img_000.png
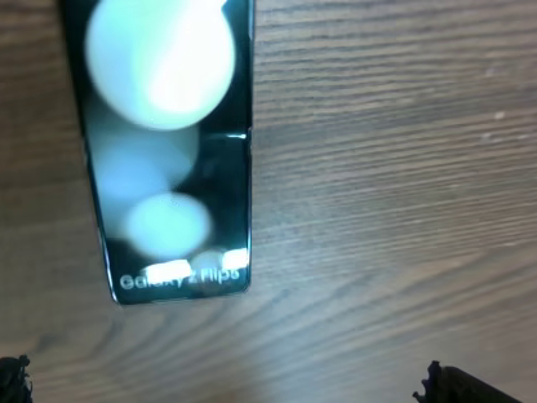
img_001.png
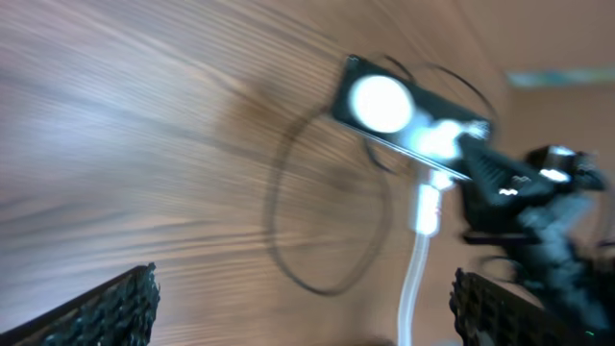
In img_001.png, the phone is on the right.
